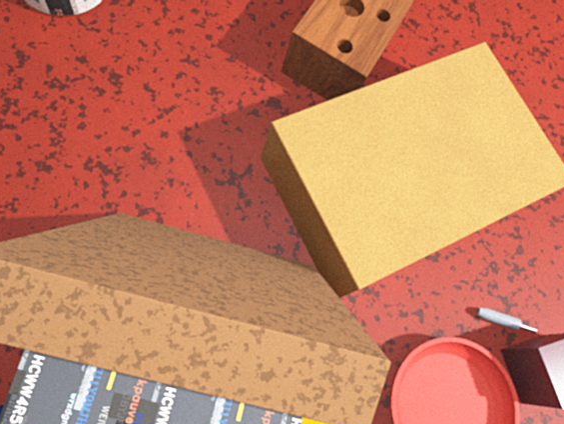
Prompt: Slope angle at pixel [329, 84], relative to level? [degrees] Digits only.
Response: 90

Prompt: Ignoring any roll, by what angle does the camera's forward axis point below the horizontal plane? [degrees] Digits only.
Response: 69

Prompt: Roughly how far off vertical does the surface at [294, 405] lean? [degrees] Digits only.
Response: 67

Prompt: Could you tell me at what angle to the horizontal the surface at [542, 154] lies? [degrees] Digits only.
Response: 0

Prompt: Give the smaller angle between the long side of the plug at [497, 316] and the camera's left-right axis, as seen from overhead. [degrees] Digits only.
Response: 16

